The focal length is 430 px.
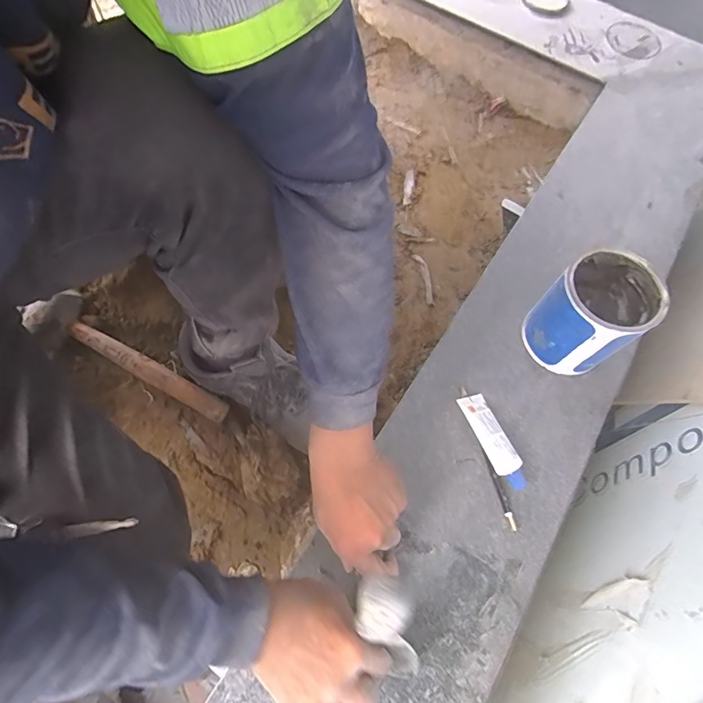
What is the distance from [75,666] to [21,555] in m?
0.071

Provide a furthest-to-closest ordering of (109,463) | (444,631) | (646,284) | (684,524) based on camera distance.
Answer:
(684,524) > (646,284) > (444,631) > (109,463)

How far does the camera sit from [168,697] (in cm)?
49.3

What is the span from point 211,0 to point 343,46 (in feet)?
0.225

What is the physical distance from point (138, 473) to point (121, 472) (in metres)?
0.014

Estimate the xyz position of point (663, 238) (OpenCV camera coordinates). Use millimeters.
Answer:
(465, -168, 643)

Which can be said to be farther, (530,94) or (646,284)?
(530,94)

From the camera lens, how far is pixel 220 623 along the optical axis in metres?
0.297

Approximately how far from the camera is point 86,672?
0.254m

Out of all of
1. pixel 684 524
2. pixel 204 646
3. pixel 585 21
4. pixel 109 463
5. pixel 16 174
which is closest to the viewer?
pixel 16 174

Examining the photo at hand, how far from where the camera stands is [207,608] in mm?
296

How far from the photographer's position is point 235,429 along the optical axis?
643 mm

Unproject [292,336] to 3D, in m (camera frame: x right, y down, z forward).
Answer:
(-0.098, -0.025, 0.712)

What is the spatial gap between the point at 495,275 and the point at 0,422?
0.554 metres

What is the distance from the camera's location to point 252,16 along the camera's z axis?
0.176 m

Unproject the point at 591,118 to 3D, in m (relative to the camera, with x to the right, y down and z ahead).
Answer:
(0.403, -0.391, 0.726)

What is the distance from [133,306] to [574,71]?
891 mm

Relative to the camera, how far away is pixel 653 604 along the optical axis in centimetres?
52.4

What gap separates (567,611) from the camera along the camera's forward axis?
2.115 feet

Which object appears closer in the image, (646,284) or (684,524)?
(646,284)

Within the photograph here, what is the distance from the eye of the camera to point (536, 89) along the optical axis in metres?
0.886

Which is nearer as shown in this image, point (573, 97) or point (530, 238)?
point (530, 238)

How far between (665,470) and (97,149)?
0.785m
